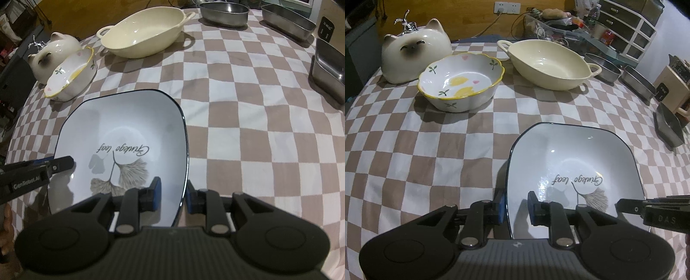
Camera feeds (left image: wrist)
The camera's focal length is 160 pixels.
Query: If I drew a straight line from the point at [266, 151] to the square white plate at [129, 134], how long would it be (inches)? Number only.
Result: 6.5
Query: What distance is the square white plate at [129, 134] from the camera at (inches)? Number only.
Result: 7.5
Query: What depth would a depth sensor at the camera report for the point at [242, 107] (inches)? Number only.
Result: 7.5
